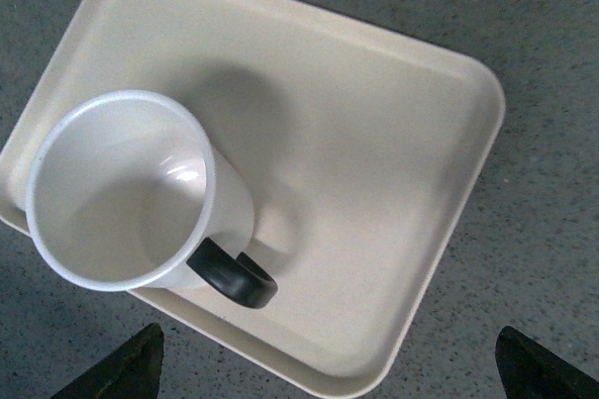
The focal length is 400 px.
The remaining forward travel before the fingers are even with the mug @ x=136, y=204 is 149 mm.
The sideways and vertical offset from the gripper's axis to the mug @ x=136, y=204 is 106 mm left and 30 mm down.
